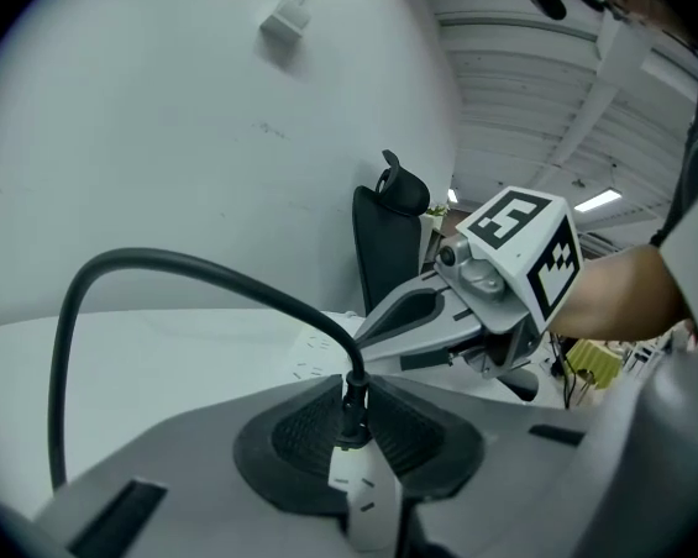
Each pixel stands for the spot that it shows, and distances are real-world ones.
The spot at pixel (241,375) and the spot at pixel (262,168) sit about 0.385 m from each other.
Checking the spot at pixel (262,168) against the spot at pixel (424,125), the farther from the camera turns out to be the spot at pixel (424,125).
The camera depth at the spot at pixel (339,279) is 0.685 m.
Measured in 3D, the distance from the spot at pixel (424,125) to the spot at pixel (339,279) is 1.020 m.
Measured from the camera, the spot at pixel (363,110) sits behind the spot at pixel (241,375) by 0.330 m.
